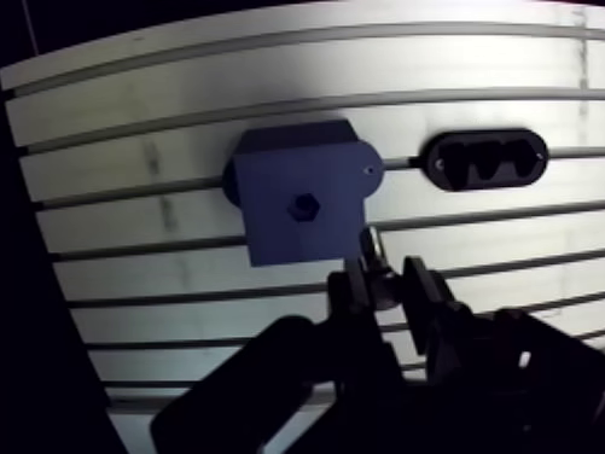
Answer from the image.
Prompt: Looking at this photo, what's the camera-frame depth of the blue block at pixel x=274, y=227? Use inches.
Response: 11.2 in

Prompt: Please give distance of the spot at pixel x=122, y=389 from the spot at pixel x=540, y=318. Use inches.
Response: 16.8 in

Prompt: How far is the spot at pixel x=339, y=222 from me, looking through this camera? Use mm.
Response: 283 mm

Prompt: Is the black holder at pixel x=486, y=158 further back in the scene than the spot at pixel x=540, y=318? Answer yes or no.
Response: no

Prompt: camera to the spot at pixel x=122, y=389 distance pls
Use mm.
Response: 437 mm

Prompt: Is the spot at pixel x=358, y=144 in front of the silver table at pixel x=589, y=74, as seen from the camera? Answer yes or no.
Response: yes

